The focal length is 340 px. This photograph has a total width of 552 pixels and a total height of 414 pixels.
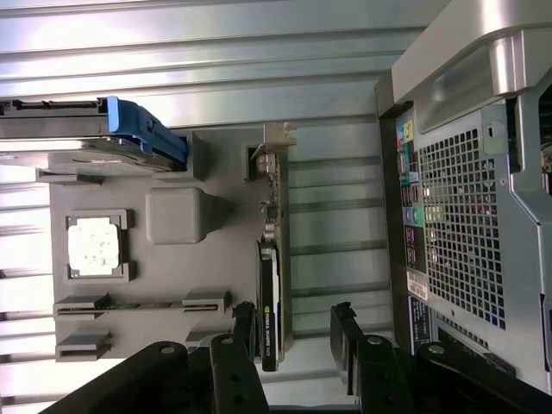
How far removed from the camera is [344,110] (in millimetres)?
315

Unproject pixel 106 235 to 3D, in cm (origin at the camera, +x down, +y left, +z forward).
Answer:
(2.1, 14.6, 29.2)

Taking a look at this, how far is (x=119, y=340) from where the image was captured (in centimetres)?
30.8

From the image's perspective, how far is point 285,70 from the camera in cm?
31.5

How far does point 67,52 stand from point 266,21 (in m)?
0.189

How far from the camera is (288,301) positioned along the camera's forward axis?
311mm

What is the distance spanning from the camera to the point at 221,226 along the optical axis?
310 millimetres

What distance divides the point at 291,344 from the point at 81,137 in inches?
9.78

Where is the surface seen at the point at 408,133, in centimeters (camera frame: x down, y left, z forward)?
(-6.3, -10.8, 27.4)

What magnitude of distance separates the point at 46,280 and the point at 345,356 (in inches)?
12.32

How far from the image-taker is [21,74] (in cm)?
31.5

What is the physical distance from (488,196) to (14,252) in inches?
15.32

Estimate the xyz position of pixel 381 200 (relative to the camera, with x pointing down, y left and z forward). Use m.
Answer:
(-0.010, -0.099, 0.317)

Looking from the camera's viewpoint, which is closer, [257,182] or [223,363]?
[223,363]

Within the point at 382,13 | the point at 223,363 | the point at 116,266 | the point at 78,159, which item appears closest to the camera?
the point at 223,363

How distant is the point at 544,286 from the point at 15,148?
25.6 cm

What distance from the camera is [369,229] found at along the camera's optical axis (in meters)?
0.317

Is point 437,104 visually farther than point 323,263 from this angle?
No

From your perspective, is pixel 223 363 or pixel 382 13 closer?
pixel 223 363

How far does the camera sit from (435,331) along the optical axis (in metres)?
0.298

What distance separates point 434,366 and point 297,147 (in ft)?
0.808

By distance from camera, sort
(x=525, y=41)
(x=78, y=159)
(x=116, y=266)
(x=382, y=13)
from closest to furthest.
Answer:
(x=525, y=41), (x=78, y=159), (x=116, y=266), (x=382, y=13)

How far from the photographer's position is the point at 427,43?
8.00 inches
